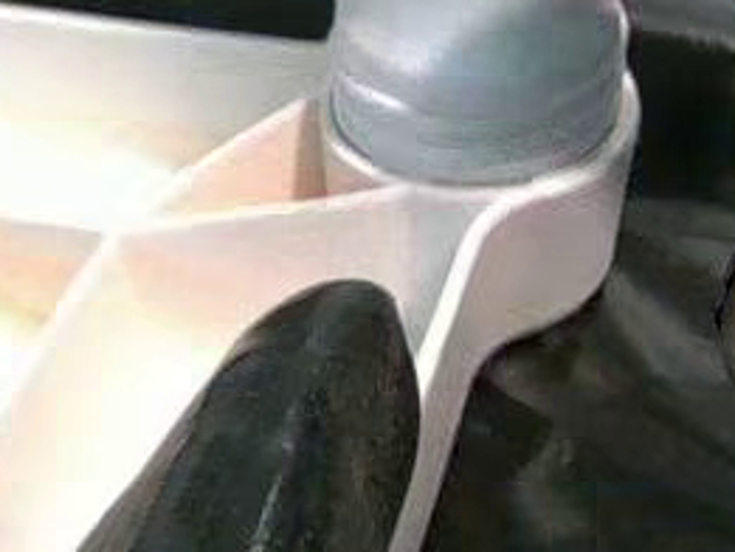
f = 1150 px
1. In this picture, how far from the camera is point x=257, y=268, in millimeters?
The depth is 180 millimeters.
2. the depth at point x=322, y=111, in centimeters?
Estimated at 20.2 centimeters.
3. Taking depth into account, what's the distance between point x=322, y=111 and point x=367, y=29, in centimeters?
Somewhere around 1.9 centimeters.
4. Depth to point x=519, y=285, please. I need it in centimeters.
Close to 19.0 centimeters.
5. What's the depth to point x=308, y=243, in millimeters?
182 millimeters, roughly.
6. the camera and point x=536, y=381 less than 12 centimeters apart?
No
